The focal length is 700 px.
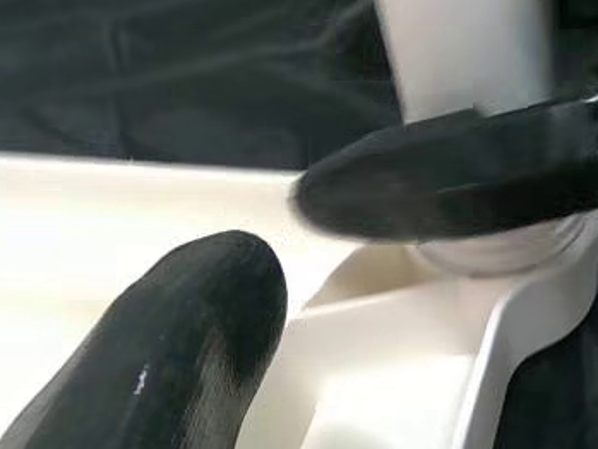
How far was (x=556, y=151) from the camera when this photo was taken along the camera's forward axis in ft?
0.395

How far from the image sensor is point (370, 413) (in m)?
0.182

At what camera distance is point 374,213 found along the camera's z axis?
5.65 inches

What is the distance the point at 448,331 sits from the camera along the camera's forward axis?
18.3 centimetres

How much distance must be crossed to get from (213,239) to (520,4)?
0.084 m

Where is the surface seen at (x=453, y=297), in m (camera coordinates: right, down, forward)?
(0.041, 0.019, 0.180)

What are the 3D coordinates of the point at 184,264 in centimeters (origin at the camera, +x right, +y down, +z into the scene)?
(-1.3, 0.5, 8.4)

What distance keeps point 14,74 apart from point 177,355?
15.42 inches

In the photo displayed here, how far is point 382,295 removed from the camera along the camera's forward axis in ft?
0.618

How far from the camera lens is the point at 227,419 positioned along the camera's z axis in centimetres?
7.9

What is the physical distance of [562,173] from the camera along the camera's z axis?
0.396ft

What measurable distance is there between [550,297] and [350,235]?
62mm

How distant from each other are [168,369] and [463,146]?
3.15 inches

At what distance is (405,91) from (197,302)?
9.7 cm

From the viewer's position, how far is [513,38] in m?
0.139

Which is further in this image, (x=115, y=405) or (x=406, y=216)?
(x=406, y=216)

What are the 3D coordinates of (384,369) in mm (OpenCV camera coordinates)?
(23, 39, 189)

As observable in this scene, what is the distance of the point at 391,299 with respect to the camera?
185mm

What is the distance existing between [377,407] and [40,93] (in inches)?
11.32
